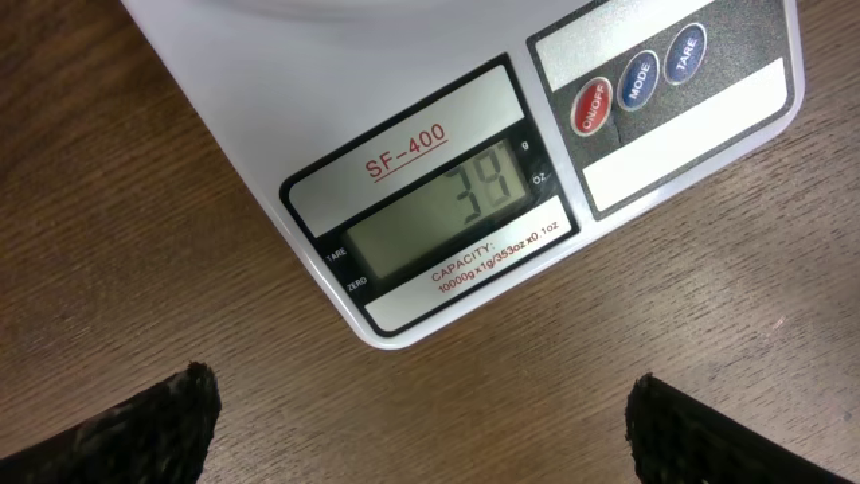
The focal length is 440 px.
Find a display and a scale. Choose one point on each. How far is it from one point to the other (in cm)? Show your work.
Display: at (479, 188), depth ≈ 12.1 cm
Scale: at (452, 135), depth ≈ 11.4 cm
Offset across the image ≈ 1.5 cm
Depth offset = 12.1 - 11.4 = 0.7 cm
Total distance = √(offset across the image² + depth offset²) = √(1.5² + 0.7²) = 1.7 cm
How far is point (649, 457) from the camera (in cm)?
8.7
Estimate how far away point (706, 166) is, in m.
0.13
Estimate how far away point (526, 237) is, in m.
0.13
